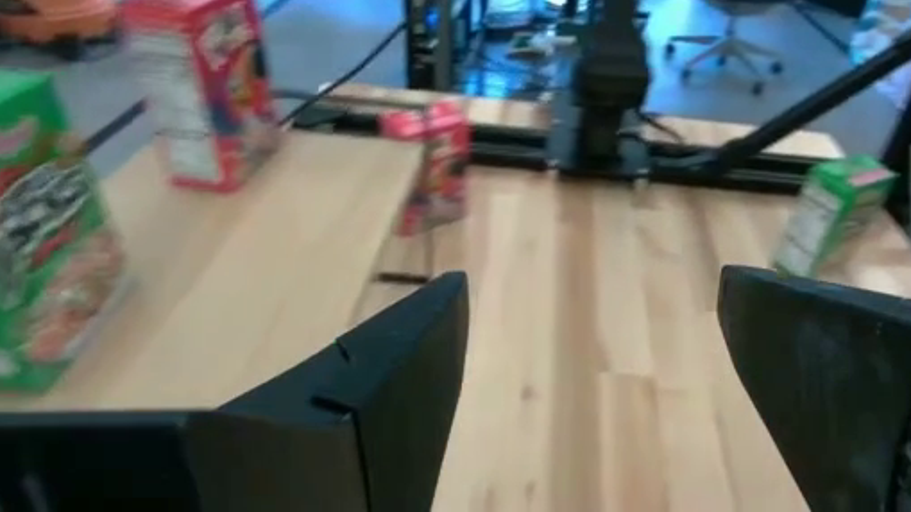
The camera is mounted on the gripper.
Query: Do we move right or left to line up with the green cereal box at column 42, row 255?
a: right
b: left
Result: b
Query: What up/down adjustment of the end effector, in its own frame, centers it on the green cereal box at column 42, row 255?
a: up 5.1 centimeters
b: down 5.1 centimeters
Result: b
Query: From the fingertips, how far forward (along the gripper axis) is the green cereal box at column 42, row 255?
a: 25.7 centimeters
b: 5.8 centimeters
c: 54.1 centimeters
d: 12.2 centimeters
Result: d
